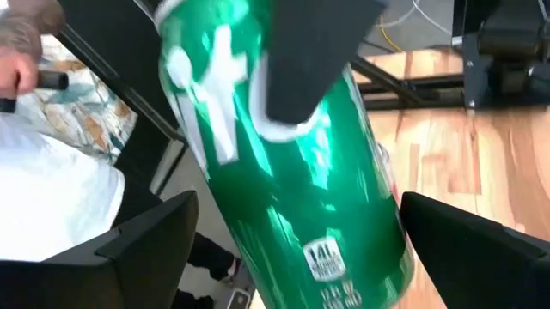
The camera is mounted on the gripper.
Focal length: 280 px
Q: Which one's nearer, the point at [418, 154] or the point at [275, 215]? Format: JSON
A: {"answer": "point at [275, 215]"}
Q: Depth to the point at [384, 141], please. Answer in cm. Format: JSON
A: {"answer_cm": 53.4}
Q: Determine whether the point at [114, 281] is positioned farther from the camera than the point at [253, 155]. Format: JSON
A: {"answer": false}
